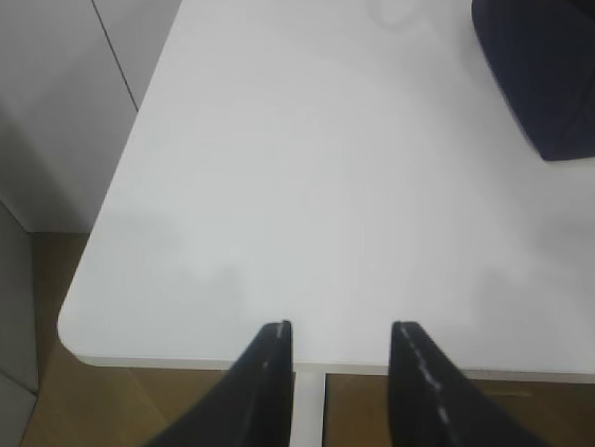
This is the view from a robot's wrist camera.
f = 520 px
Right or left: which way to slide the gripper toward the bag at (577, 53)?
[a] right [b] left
a
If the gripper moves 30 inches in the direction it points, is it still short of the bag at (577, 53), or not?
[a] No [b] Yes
a
